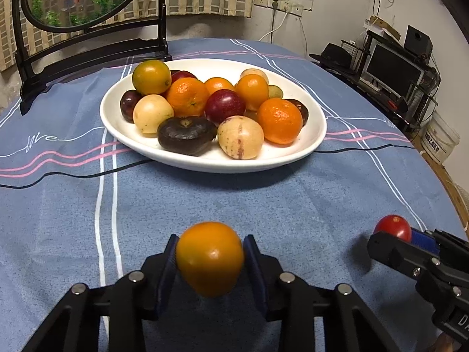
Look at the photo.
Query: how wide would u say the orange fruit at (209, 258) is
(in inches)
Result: 1.4 inches.
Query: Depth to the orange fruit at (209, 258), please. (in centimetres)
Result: 9.1 centimetres.
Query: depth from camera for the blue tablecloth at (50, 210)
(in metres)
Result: 0.127 metres.
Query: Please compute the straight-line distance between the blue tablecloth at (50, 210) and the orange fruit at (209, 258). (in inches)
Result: 5.6 inches.
